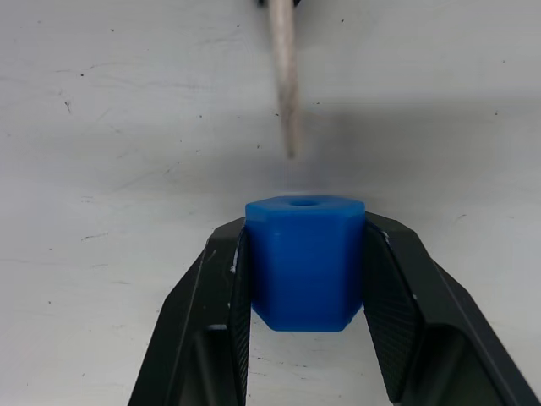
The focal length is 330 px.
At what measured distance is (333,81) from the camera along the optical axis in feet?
0.31

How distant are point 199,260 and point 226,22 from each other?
70mm

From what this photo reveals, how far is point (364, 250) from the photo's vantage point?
0.273ft

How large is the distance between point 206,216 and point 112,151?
0.04 meters

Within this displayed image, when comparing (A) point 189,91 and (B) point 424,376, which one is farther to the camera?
(A) point 189,91

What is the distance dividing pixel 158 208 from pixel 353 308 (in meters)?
0.07

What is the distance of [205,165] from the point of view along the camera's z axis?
0.351ft

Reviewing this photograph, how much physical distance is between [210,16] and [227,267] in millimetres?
74

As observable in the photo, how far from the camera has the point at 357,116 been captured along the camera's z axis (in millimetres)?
97

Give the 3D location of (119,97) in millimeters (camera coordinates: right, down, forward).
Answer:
(-48, -33, 105)

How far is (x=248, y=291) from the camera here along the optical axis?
8.0 centimetres

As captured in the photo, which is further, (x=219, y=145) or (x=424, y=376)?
(x=219, y=145)

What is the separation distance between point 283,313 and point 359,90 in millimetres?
65

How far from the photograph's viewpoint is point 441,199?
10.0cm

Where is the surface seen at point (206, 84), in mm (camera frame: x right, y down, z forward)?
(-20, -36, 102)

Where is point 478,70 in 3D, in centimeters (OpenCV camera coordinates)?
(6.0, -3.8, 9.5)

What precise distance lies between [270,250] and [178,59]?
0.07 m

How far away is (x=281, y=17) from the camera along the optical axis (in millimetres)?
89

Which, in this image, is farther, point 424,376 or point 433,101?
point 433,101

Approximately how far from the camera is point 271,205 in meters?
0.09

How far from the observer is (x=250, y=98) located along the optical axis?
0.10 metres
